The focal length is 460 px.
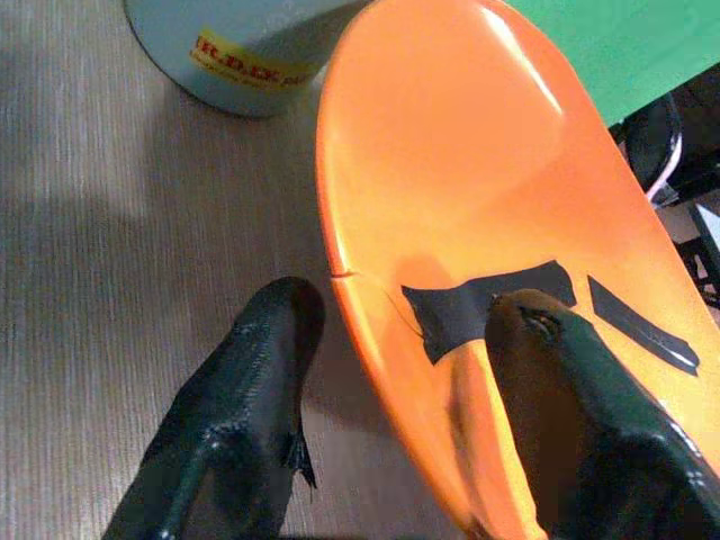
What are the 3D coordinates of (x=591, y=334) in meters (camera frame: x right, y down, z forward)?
(0.038, 0.011, 0.076)

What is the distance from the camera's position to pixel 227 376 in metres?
0.065

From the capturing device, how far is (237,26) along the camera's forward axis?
0.146 meters

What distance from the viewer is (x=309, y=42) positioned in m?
0.157

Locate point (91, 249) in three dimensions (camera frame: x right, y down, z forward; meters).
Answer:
(-0.077, -0.006, 0.129)

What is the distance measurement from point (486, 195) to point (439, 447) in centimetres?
9.9

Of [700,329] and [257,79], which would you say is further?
[700,329]

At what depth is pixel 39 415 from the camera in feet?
0.351

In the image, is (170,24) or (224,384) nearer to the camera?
(224,384)

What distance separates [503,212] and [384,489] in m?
0.105

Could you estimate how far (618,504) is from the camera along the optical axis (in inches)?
2.39

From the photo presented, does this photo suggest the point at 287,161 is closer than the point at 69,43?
No

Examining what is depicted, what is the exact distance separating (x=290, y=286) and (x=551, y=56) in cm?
19.8

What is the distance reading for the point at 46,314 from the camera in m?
0.116

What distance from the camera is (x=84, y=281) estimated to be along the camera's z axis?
0.125m

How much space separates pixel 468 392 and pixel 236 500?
64 millimetres

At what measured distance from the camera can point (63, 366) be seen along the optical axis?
0.114 metres

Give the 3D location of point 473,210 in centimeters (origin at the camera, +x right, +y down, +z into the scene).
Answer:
(3.6, -1.9, 15.2)

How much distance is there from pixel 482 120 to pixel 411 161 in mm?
56

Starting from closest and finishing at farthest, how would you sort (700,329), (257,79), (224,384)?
(224,384), (257,79), (700,329)

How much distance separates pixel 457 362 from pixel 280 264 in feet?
0.263

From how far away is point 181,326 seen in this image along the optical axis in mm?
136

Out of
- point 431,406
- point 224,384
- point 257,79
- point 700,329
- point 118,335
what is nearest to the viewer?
point 224,384
